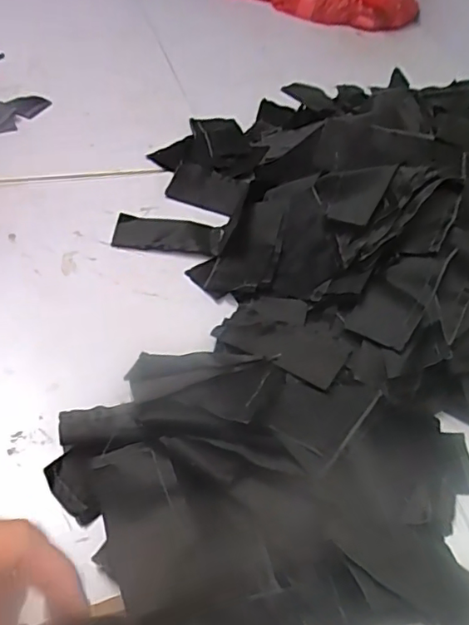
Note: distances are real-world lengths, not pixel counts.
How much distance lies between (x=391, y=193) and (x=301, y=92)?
1.090ft

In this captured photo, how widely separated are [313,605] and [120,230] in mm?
419

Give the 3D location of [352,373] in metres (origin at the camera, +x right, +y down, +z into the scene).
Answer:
(0.101, 0.053, 0.489)

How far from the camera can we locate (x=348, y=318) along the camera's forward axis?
0.519m

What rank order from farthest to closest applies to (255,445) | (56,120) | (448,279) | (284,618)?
(56,120)
(448,279)
(255,445)
(284,618)

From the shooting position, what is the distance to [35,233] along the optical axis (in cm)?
59.4

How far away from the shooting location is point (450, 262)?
0.511 meters

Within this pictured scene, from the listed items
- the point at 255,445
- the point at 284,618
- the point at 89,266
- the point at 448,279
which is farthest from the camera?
the point at 89,266

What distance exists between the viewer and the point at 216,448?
0.399 meters

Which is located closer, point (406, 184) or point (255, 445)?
point (255, 445)

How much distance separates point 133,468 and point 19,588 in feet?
0.699

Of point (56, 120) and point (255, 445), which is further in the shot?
point (56, 120)

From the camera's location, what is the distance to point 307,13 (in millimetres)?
1140

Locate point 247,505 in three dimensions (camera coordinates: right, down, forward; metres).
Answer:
(0.008, 0.129, 0.374)

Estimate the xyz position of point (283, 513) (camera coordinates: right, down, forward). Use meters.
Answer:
(0.032, 0.135, 0.378)

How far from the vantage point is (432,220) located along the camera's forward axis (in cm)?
52.4

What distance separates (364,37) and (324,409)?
0.958m

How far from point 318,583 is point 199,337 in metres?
0.230

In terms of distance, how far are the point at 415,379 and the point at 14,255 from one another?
406 millimetres

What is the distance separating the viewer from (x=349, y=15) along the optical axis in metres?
1.136

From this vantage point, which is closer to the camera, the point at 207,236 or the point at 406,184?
the point at 406,184

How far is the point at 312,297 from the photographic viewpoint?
532 millimetres

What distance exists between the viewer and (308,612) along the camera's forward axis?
1.144ft
